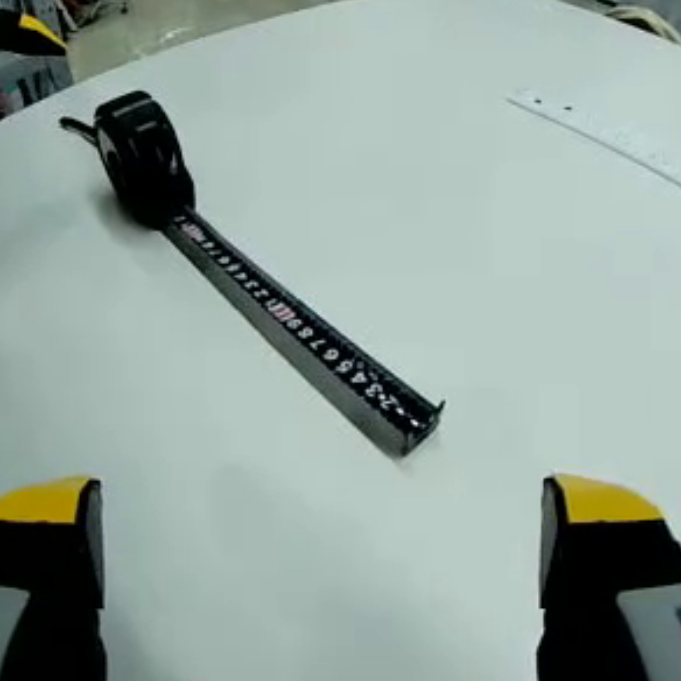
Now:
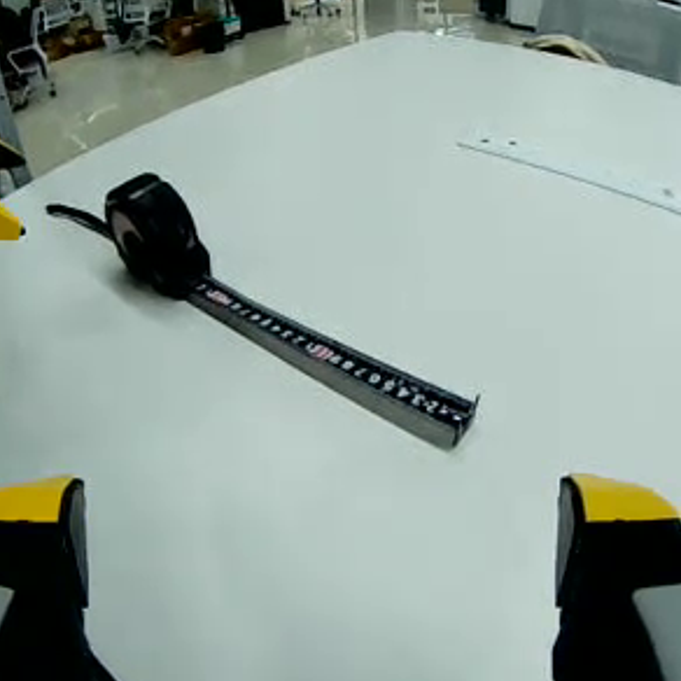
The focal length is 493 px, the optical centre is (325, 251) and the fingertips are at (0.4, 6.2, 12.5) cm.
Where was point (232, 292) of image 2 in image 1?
[208, 228]
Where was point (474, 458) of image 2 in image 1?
[427, 472]
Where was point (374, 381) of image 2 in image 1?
[330, 357]
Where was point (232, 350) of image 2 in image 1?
[196, 294]
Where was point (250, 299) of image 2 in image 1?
[224, 239]
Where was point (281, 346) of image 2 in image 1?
[243, 297]
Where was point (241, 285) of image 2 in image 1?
[224, 222]
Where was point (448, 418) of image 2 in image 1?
[403, 421]
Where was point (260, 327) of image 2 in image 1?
[226, 272]
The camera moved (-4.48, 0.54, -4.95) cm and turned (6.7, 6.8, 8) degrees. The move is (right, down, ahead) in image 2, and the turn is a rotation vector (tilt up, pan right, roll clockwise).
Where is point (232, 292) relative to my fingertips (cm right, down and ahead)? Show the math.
Same point in image 1: (208, 228)
Lens distortion: small
Without the rotation = (208, 228) rotated by (-6.7, -6.8, -8) degrees = (146, 307)
Disparity in x = 146 - 232 = -86 px
Pixels from centre = 146 - 325 = -179 px
Depth = (focal length * move right - pixels from centre * move ahead) / disparity = (493 * (-4.48) - (-179) * (-4.95)) / (-86) = (-2208.64 - 886.05) / (-86) = -3094.69 / (-86) = 36.0 cm
Right of the camera ≈ -6.9 cm
Down from the camera ≈ 3.1 cm
Offset = (right, down, depth) - fingertips = (-6.9, 3.1, 36.0) - (0.4, 6.2, 12.5) = (-7.3, -3.1, 23.5) cm
Between the fingers? no
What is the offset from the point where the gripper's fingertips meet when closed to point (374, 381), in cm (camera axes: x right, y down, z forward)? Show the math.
Same point in image 1: (330, 357)
Lens distortion: small
Without the rotation = (330, 357) rotated by (-6.7, -6.8, -8) degrees = (290, 422)
Disparity in x = 290 - 374 = -84 px
Pixels from centre = 290 - 325 = -35 px
Depth = (focal length * move right - pixels from centre * move ahead) / disparity = (493 * (-4.48) - (-35) * (-4.95)) / (-84) = (-2208.64 - 173.25) / (-84) = -2381.89 / (-84) = 28.4 cm
Right of the camera ≈ 2.9 cm
Down from the camera ≈ 7.7 cm
Offset = (right, down, depth) - fingertips = (2.9, 7.7, 28.4) - (0.4, 6.2, 12.5) = (2.5, 1.5, 15.9) cm
Between the fingers? no
